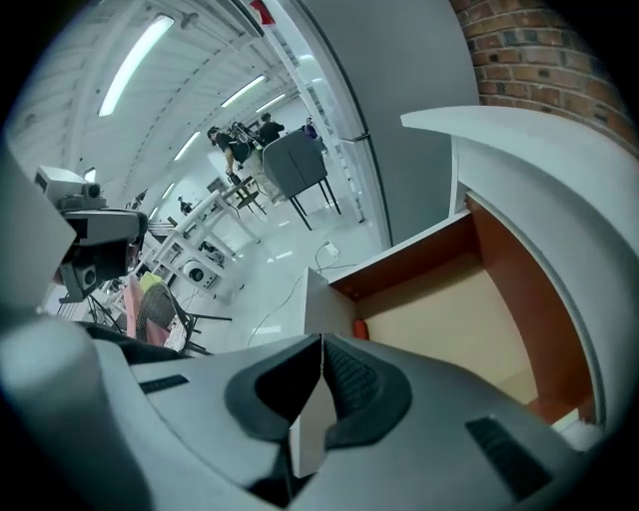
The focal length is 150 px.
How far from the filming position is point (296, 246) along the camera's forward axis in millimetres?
1582

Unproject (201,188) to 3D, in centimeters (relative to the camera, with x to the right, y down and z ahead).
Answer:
(-389.4, -237.0, 396.5)

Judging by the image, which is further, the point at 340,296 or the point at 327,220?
the point at 327,220

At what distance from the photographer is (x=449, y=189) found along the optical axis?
524mm

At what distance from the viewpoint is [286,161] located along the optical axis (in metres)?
0.981

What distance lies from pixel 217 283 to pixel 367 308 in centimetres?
226.6

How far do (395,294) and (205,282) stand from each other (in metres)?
2.378

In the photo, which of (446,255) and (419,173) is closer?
(446,255)

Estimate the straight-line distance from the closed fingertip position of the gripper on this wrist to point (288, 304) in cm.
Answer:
114.1

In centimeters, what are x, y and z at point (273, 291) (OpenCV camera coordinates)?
(-41.8, 29.8, 133.0)

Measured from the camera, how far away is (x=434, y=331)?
23.1 centimetres

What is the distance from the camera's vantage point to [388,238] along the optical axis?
2.407ft

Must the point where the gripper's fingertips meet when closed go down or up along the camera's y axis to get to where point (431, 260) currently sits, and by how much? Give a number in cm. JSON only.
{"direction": "up", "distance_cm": 5.0}

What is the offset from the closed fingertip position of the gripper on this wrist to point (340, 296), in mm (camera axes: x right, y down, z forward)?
(57, 31, 224)

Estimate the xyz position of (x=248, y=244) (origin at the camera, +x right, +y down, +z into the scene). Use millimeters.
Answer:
(-1087, -238, 2183)

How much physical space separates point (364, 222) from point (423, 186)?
30.19 inches

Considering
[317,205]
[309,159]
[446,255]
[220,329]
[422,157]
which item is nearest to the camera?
[446,255]

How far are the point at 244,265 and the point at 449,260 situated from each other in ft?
6.696

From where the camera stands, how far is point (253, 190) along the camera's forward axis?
283.3 cm

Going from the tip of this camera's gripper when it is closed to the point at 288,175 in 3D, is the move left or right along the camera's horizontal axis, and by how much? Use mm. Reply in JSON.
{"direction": "left", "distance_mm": 230}

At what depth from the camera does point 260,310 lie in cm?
126.1

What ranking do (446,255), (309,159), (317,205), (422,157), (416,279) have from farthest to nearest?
(317,205), (309,159), (422,157), (416,279), (446,255)

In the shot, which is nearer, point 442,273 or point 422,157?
point 442,273

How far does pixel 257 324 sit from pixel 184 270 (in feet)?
4.608

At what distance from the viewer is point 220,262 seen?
2195 mm

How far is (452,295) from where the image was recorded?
240 millimetres

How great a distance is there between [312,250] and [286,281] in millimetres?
383
